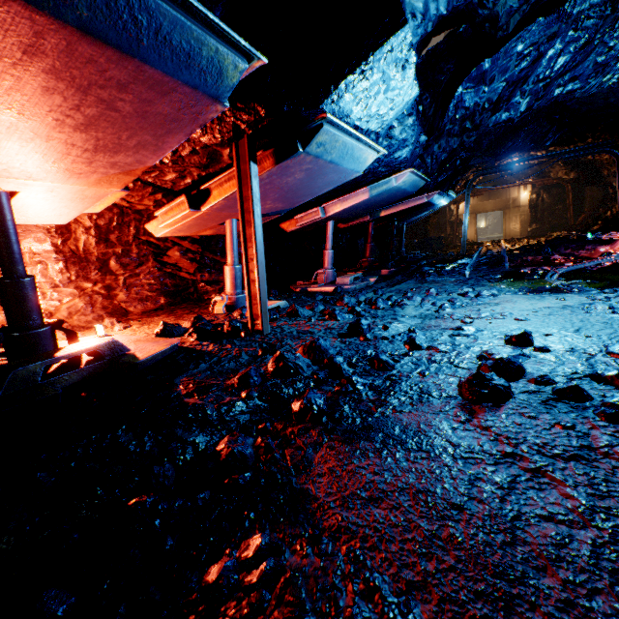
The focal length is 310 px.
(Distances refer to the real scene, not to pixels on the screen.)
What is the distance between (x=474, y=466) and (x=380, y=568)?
0.63 meters

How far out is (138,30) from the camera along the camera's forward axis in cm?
158

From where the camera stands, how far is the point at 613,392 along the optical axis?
71.0 inches

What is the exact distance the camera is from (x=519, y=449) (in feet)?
4.73

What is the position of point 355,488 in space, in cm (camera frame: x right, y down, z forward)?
(20, 76, 132)

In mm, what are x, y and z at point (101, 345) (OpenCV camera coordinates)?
(-1819, 317, 2701)

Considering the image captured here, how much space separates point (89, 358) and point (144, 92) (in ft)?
7.38

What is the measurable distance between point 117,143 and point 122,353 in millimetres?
1760

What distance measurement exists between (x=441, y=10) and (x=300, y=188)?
3.10m

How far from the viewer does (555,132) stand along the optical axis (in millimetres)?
10609

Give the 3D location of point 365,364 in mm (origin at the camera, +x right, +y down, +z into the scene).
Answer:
(476, 468, 2648)

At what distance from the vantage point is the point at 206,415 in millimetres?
1945

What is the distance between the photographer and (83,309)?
5.04 meters

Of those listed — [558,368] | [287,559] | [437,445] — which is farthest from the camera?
[558,368]

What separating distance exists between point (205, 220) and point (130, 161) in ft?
5.36

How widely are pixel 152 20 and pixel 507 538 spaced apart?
8.96 feet

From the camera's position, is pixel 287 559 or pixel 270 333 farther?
pixel 270 333

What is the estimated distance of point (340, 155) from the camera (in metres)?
3.56

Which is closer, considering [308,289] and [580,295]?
[580,295]

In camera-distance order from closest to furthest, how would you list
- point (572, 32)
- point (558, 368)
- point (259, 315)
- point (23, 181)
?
point (558, 368), point (23, 181), point (259, 315), point (572, 32)

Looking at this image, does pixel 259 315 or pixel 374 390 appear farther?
pixel 259 315

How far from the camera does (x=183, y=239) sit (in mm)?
6586

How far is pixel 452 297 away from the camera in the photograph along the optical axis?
5027 mm
